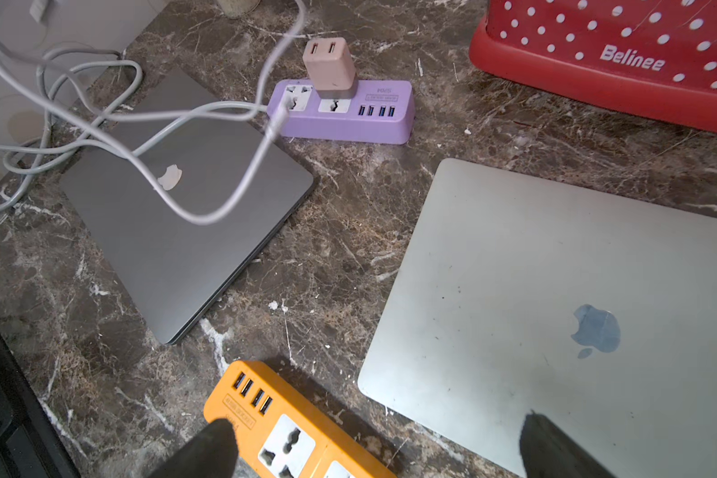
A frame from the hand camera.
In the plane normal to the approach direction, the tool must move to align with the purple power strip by 0.006 metres left and 0.072 metres up.
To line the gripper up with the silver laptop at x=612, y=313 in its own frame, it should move 0.168 metres right and 0.043 metres down.
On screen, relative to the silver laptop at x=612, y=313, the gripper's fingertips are lower.
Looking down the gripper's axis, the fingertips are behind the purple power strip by 0.266 metres.
